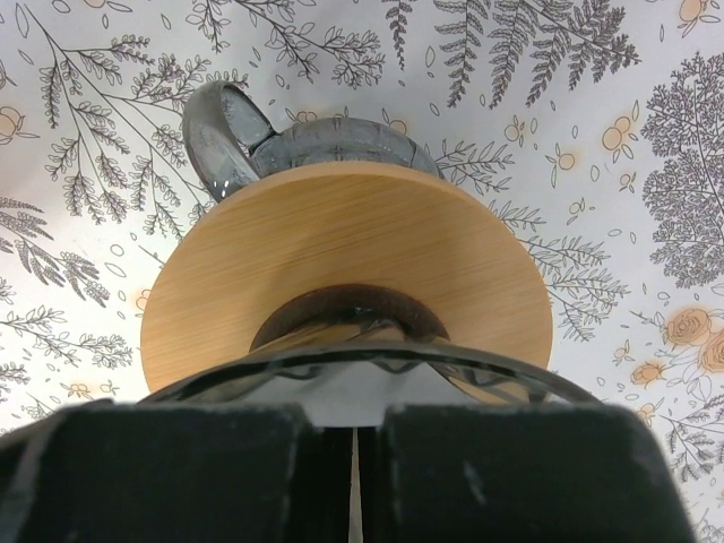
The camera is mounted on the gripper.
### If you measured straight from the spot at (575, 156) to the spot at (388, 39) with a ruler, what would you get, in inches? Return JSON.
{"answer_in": 4.3}

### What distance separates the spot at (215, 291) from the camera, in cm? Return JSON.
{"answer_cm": 12.0}

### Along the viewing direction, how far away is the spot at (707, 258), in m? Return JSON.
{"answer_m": 0.255}

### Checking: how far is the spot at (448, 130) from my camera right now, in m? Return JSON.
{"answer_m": 0.209}

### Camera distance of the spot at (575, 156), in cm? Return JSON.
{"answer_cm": 22.0}

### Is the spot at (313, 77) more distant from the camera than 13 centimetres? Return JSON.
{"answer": true}

